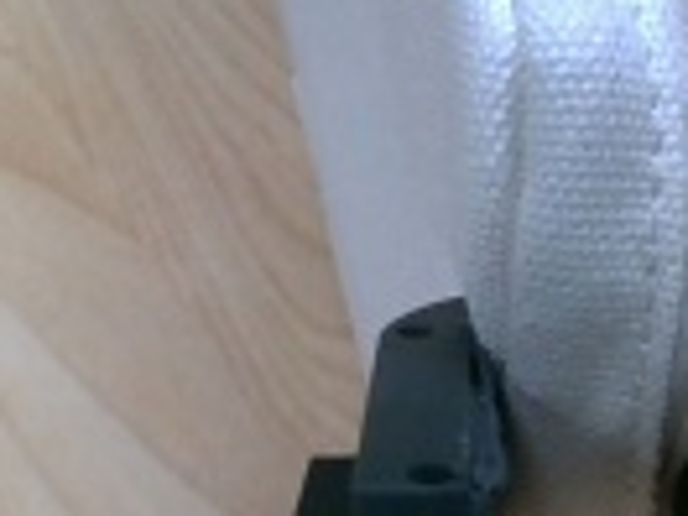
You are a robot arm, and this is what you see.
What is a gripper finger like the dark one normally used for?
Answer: Grasping objects
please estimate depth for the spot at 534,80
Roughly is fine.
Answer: 0.08m
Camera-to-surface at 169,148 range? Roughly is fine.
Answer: 0.21m
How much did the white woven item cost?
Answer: Can't tell from the photo
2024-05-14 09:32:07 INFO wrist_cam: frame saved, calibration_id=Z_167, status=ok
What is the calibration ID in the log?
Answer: The calibration ID is Z_167.
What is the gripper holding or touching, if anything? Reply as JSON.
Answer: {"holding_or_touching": "appears to be touching a white woven fabric item"}
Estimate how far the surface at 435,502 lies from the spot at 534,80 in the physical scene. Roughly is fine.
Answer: 0.03m
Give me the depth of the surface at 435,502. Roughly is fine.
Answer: 0.07m
